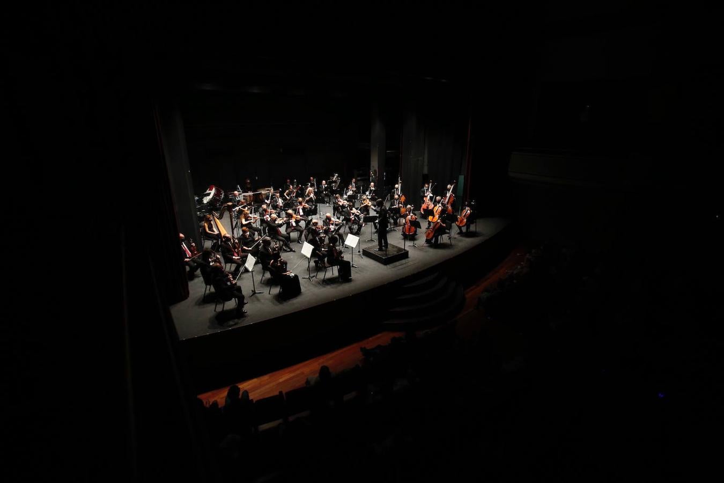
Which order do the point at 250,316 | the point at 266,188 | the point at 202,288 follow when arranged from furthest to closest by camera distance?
the point at 266,188
the point at 202,288
the point at 250,316

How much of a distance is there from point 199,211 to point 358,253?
5979 millimetres

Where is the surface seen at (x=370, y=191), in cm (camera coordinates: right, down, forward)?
(29, -165, 1212)

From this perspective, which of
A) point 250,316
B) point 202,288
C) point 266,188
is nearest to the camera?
point 250,316

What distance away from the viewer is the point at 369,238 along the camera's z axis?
10.2 metres

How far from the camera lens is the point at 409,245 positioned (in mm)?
9617

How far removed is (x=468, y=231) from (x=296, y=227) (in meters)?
4.79

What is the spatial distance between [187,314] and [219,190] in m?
6.75

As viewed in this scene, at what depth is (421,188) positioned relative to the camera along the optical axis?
13805 millimetres

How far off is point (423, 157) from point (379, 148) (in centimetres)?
176

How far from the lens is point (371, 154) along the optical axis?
565 inches

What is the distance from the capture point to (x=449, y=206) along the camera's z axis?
36.1 feet

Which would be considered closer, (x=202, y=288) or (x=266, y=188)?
(x=202, y=288)

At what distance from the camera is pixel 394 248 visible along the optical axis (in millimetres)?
8914

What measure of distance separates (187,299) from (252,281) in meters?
1.31

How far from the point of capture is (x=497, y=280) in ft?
30.7

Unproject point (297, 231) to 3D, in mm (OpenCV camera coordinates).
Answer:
(-1777, -275, 10227)

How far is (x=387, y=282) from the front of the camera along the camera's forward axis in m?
7.25

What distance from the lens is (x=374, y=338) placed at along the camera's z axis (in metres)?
6.88

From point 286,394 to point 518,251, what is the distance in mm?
10281

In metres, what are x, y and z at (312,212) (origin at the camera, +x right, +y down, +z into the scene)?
(-1.55, -0.91, 11.52)
